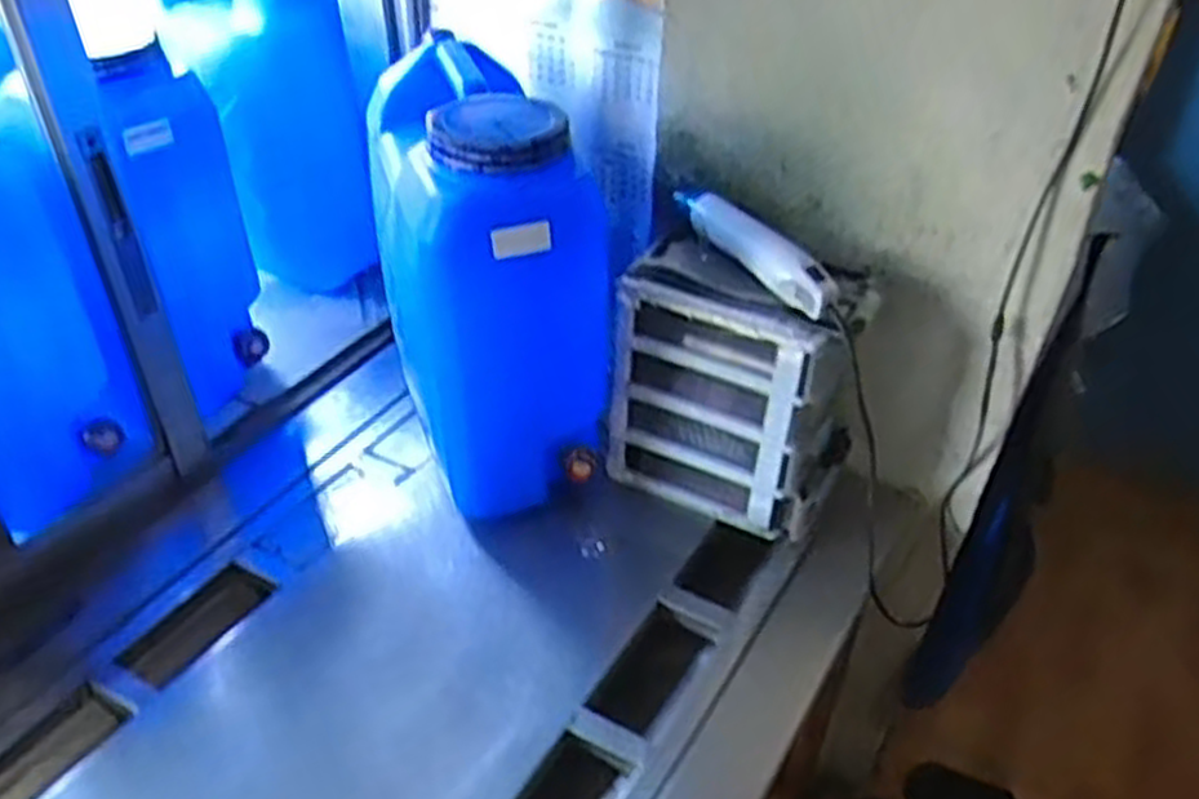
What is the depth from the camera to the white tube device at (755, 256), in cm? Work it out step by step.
Edges: (677, 190), (830, 310)
Actual span across the view: about 19.3 cm
Apparent span = sqrt((830 - 677)^2 + (310 - 190)^2) = 194 px
Focal length: about 980 px
Depth = focal length * actual span / apparent span = 980 * 19.3 / 194 = 97.5 cm
